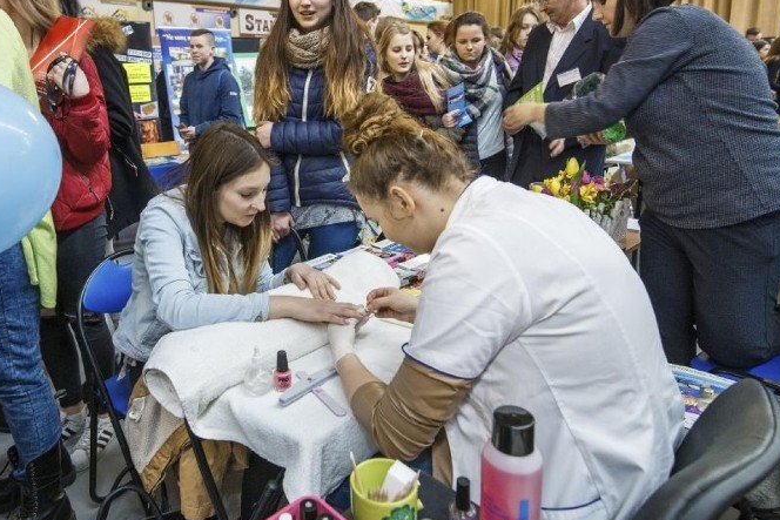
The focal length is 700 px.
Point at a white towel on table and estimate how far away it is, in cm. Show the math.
Position in the image: (233, 343)
Opposite edges: (150, 392), (390, 268)
Apparent size = √((390 − 150)² + (392 − 268)²) = 270 px
Actual size ≈ 62.3 cm
Depth = focal length × actual size ÷ apparent size = 700 × 62.3 ÷ 270 = 161.5 cm
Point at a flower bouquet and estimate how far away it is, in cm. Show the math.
Position in the image: (592, 196)
Opposite edges: (552, 176), (630, 216)
Apparent size = √((630 − 552)² + (216 − 176)²) = 88 px
Actual size ≈ 30.4 cm
Depth = focal length × actual size ÷ apparent size = 700 × 30.4 ÷ 88 = 241.8 cm
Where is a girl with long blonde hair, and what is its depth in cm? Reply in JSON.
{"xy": [79, 175], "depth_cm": 236.0}
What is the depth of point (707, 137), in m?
2.120
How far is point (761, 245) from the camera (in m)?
2.107
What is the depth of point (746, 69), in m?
2.070
